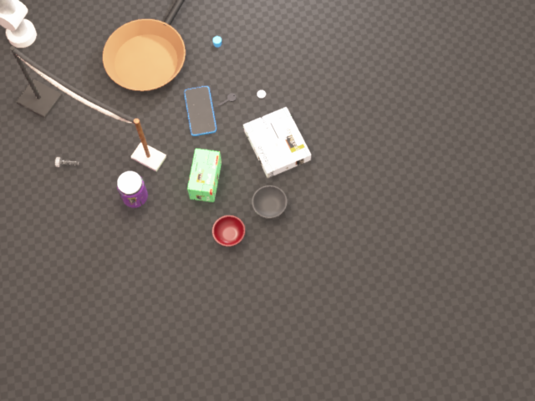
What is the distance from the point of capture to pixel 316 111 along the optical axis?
8.557 feet

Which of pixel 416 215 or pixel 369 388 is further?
pixel 416 215

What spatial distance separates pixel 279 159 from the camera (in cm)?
251.2

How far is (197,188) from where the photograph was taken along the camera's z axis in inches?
96.36

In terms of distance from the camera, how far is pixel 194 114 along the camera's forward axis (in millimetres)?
2604

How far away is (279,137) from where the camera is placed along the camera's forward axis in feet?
8.328

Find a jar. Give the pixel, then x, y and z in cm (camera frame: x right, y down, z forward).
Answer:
(132,189), at (-35.9, -3.0, 242.0)

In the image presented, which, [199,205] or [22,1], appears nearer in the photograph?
[199,205]

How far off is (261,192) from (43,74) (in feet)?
2.183

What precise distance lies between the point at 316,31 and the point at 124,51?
1.883 ft

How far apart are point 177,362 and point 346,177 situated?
686 millimetres

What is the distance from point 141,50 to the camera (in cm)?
269.3

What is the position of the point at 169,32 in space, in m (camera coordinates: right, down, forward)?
(-0.290, -0.495, 2.687)

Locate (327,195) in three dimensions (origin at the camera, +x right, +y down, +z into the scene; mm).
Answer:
(165, -15, 2510)

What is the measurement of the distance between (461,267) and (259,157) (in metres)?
0.622

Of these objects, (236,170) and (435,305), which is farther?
(236,170)

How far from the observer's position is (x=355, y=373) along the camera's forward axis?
7.620ft

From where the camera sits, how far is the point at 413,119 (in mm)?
2592

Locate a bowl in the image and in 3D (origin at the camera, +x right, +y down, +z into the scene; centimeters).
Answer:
(269, 201), at (0.6, 0.3, 250.2)
